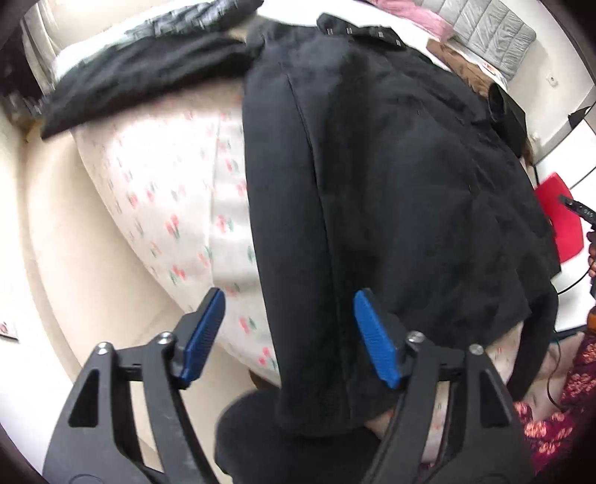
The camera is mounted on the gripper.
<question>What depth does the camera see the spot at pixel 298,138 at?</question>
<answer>0.191 metres</answer>
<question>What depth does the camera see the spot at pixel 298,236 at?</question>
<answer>0.161 metres</answer>
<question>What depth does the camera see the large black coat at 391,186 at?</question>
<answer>0.206 metres</answer>
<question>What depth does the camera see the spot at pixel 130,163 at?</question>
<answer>0.206 metres</answer>
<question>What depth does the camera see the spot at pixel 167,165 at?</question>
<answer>0.208 metres</answer>
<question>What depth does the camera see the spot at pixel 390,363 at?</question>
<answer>0.064 metres</answer>
